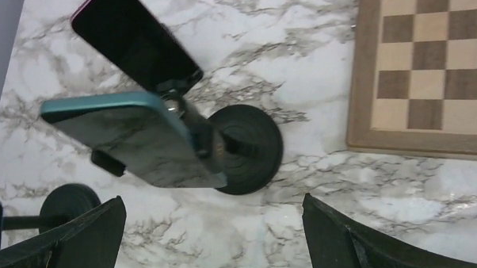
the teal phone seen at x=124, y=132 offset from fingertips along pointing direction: 2 in
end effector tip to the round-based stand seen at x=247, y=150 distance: 9 in
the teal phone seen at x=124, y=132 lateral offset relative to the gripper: 2 in left
